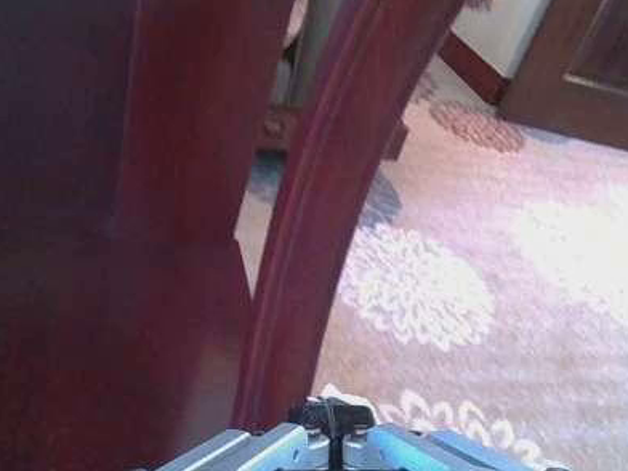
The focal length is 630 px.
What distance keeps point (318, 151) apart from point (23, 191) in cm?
51.5

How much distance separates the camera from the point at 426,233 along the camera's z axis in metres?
1.247

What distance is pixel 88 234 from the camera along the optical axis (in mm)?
879

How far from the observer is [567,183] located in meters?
1.629

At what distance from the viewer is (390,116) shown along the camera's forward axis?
1.592ft

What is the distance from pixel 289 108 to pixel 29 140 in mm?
523

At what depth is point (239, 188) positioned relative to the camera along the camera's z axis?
911 mm

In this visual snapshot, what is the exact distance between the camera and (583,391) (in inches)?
40.22

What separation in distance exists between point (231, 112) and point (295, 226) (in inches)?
14.13

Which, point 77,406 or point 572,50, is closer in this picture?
point 77,406

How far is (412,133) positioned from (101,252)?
95.5cm

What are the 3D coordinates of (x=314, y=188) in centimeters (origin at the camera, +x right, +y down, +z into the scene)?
(0.1, -3.8, 51.6)

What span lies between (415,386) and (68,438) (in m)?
0.499

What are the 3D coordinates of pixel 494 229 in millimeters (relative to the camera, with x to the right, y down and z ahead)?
(379, -10, 1331)

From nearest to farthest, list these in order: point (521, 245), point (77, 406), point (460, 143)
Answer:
point (77, 406), point (521, 245), point (460, 143)

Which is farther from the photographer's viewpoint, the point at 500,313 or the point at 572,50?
the point at 572,50

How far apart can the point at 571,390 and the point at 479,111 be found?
105.1 cm

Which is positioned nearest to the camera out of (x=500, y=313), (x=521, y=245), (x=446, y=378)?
(x=446, y=378)

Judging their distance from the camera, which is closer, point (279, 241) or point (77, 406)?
point (279, 241)

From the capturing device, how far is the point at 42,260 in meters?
0.822

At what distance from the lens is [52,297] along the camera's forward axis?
781 millimetres

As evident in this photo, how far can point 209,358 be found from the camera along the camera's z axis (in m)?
0.784

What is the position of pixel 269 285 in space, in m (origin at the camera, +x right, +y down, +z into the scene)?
(-0.039, 0.045, 0.557)
